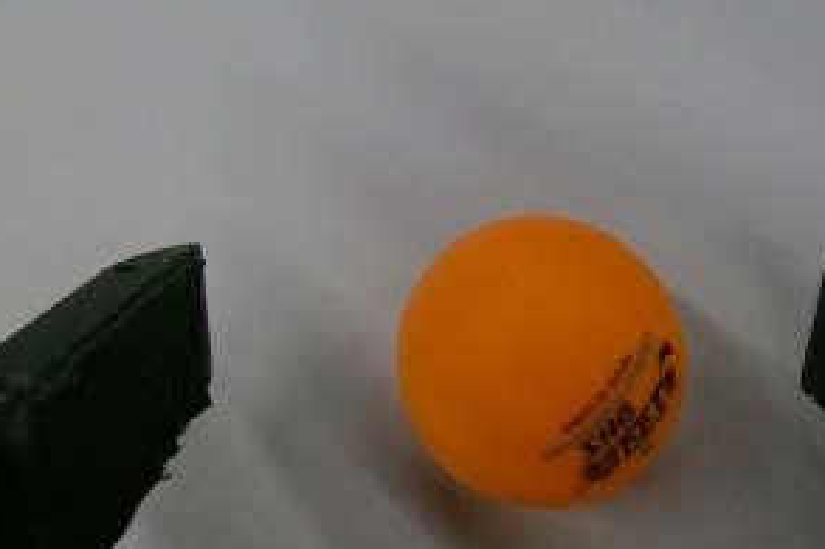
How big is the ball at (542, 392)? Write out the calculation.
Actual size: about 3.6 cm
Endpoints: (542, 218), (542, 505)
Size in pixels = 505 - 218 = 287 px
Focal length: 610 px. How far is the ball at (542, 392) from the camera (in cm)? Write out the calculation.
Depth = focal length * actual size / size in pixels = 610 * 3.6 / 287 = 7.7 cm
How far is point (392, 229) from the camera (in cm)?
11.9
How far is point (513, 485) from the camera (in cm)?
7.5
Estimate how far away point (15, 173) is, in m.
0.132
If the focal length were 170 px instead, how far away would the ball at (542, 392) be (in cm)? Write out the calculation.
Depth = focal length * actual size / size in pixels = 170 * 3.6 / 287 = 2.1 cm
